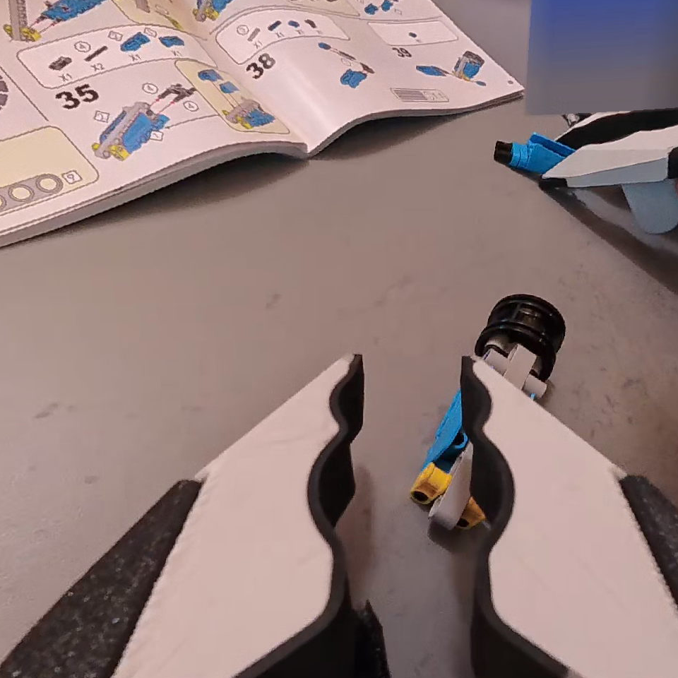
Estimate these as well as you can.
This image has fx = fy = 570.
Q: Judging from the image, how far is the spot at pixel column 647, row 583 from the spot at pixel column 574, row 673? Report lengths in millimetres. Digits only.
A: 18
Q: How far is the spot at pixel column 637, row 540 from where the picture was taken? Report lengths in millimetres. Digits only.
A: 73
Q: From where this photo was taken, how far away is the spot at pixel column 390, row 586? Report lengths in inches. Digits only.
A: 6.2
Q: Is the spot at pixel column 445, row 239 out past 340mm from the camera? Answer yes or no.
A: No.
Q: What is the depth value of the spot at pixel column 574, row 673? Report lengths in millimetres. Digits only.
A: 57
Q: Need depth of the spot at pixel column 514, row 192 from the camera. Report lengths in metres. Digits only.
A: 0.301
